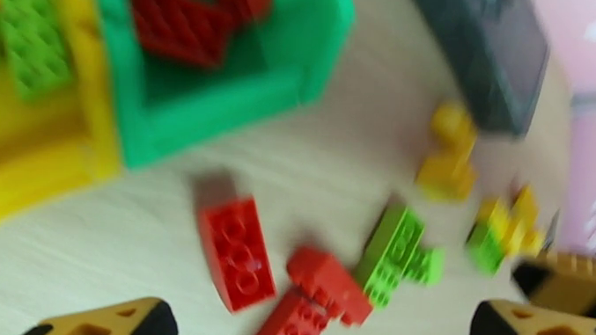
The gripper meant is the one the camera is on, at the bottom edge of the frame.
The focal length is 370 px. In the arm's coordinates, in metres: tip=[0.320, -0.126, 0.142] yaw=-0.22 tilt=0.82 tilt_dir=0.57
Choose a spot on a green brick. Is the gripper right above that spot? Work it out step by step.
Green brick: pixel (35, 45)
Going straight down, the gripper lands at: (181, 237)
Offset right in the picture ~ -0.090 m
Offset up in the picture ~ 0.098 m
Picture right, in the arm's axes = (cos(yaw), sin(yaw)) = (cos(-0.22), sin(-0.22)) = (0.976, -0.218)
Picture up, in the arm's axes = (-sin(yaw), cos(yaw)) = (0.218, 0.976)
Move = offset right * picture right + offset up * picture up = -0.090 * (0.976, -0.218) + 0.098 * (0.218, 0.976) = (-0.066, 0.115) m
Target = tip + move = (0.320, -0.126) + (-0.066, 0.115) = (0.254, -0.011) m
Distance to move = sqrt((-0.066)**2 + 0.115**2) = 0.133 m
Lined up (within 0.02 m)? 0.133 >= 0.02, so no
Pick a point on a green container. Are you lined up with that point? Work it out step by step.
Green container: pixel (172, 106)
Going straight down, the gripper lands at: (181, 237)
Offset right in the picture ~ -0.018 m
Offset up in the picture ~ 0.068 m
Picture right, in the arm's axes = (cos(yaw), sin(yaw)) = (cos(-0.22), sin(-0.22)) = (0.976, -0.218)
Picture up, in the arm's axes = (-sin(yaw), cos(yaw)) = (0.218, 0.976)
Move = offset right * picture right + offset up * picture up = -0.018 * (0.976, -0.218) + 0.068 * (0.218, 0.976) = (-0.003, 0.070) m
Target = tip + move = (0.320, -0.126) + (-0.003, 0.070) = (0.317, -0.056) m
Distance to move = sqrt((-0.003)**2 + 0.070**2) = 0.070 m
Lined up (within 0.02 m)? 0.070 >= 0.02, so no
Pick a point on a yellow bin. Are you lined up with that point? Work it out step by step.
Yellow bin: pixel (30, 153)
Going straight down, the gripper lands at: (181, 237)
Offset right in the picture ~ -0.083 m
Offset up in the picture ~ 0.045 m
Picture right, in the arm's axes = (cos(yaw), sin(yaw)) = (cos(-0.22), sin(-0.22)) = (0.976, -0.218)
Picture up, in the arm's axes = (-sin(yaw), cos(yaw)) = (0.218, 0.976)
Move = offset right * picture right + offset up * picture up = -0.083 * (0.976, -0.218) + 0.045 * (0.218, 0.976) = (-0.071, 0.062) m
Target = tip + move = (0.320, -0.126) + (-0.071, 0.062) = (0.249, -0.064) m
Distance to move = sqrt((-0.071)**2 + 0.062**2) = 0.094 m
Lined up (within 0.02 m)? 0.094 >= 0.02, so no
